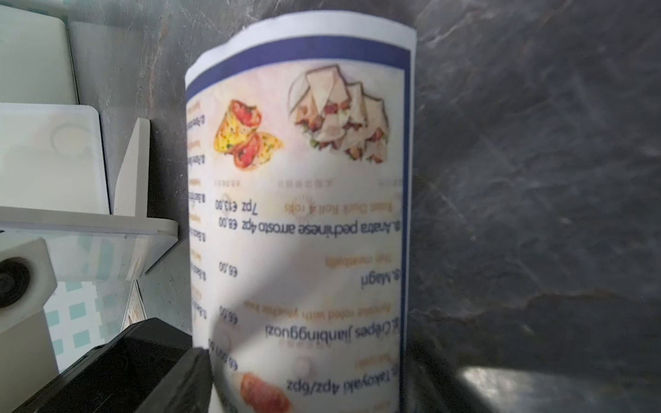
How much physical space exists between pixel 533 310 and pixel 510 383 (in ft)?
0.063

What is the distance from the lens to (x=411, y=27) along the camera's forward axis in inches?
3.44

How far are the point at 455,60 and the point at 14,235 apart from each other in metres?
0.182

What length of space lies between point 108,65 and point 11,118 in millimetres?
145

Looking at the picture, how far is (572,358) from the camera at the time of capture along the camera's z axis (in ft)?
0.241

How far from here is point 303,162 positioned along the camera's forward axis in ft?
0.247

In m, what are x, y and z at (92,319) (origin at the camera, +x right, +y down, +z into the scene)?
(-0.571, 0.251, 0.701)

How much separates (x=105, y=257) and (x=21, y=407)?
0.459ft

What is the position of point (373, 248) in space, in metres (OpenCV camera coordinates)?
(0.011, 0.010, 0.083)

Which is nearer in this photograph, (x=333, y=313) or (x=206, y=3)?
(x=333, y=313)

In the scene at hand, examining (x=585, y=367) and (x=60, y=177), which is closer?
(x=585, y=367)

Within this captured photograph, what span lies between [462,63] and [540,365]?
6.9cm

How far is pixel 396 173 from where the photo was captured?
0.085m

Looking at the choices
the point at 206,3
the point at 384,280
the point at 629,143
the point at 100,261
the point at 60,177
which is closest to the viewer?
the point at 629,143

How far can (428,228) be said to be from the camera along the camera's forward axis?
3.62 inches

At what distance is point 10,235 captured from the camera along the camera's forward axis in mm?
124

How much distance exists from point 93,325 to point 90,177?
0.486 metres

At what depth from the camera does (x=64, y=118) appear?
37.6 cm

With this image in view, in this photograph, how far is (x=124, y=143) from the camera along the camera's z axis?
319 millimetres

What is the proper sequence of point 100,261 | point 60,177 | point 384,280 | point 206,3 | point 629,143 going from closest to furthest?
point 629,143 → point 384,280 → point 206,3 → point 100,261 → point 60,177

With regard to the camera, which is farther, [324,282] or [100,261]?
[100,261]

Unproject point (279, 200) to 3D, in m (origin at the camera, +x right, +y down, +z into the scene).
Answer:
(-0.013, -0.002, 0.077)

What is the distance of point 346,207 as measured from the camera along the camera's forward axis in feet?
0.257
